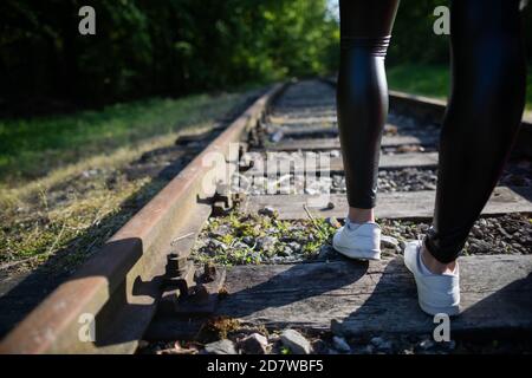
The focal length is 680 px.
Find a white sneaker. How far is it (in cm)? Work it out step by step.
Location: (433, 284)
Edges: (406, 247), (455, 314)
Apparent size = sqrt((455 - 406)^2 + (314 - 247)^2) = 83 px
Physical size: about 14.8 cm
Depth = focal length * physical size / apparent size = 680 * 14.8 / 83 = 121.3 cm
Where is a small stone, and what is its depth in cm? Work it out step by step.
Location: (296, 341)
Edges: (281, 333), (310, 352)
Apparent size = sqrt((310 - 281)^2 + (352 - 333)^2) = 35 px
Physical size: about 5.7 cm
Depth = focal length * physical size / apparent size = 680 * 5.7 / 35 = 110.7 cm
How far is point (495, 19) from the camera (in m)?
1.074
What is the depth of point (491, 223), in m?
1.615
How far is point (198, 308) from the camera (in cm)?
123.6
